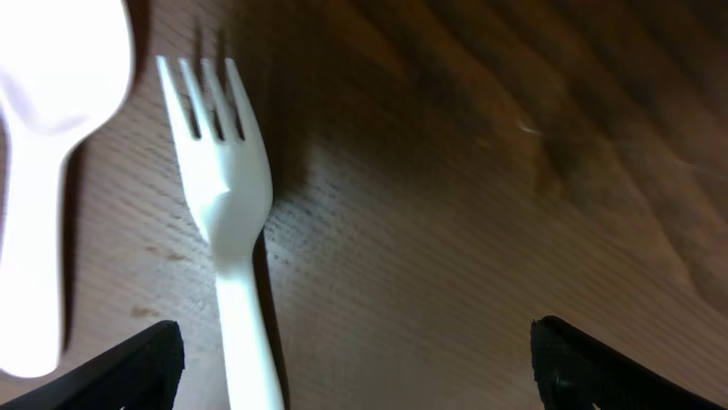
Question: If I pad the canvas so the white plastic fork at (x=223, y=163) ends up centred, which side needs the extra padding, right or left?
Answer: left

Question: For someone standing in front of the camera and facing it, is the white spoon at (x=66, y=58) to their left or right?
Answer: right

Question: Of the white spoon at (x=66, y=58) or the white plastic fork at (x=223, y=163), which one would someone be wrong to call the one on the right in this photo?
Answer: the white spoon

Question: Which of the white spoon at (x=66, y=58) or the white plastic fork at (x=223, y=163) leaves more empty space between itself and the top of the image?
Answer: the white plastic fork

